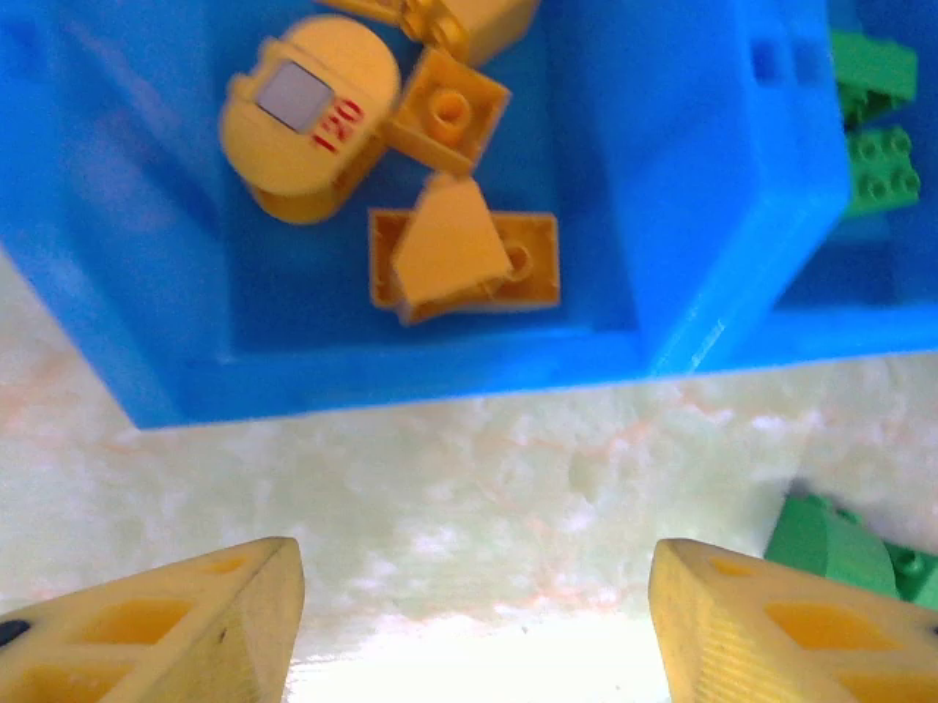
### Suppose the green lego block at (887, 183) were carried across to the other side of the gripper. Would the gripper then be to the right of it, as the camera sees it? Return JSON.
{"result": "yes"}

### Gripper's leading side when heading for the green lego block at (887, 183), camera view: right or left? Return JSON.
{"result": "right"}

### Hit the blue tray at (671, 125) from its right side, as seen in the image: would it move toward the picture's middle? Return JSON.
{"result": "yes"}

